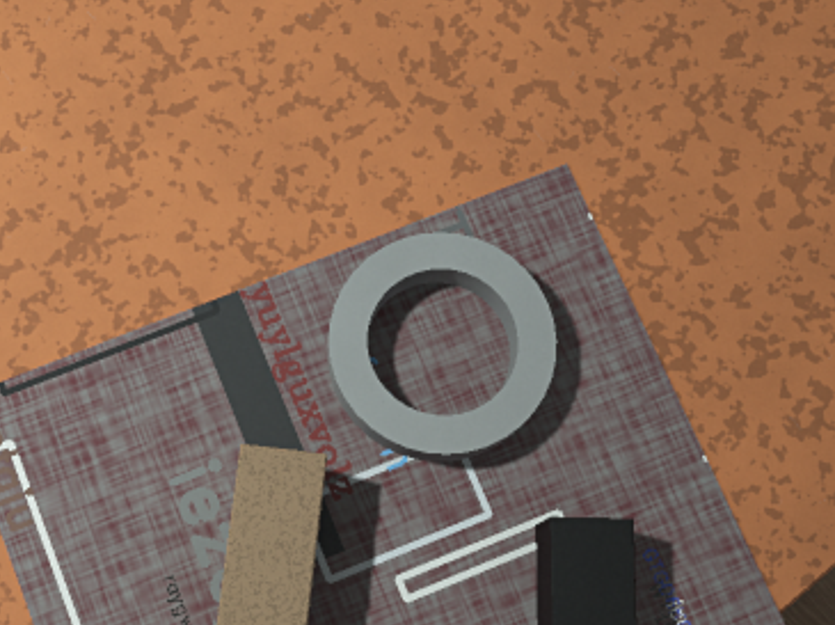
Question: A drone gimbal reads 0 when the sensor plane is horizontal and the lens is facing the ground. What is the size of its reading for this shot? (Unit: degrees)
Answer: 17

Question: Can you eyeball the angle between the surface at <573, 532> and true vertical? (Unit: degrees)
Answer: 90

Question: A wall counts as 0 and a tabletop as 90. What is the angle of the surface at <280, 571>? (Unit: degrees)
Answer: 90

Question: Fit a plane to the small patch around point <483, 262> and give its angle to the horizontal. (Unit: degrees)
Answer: 0

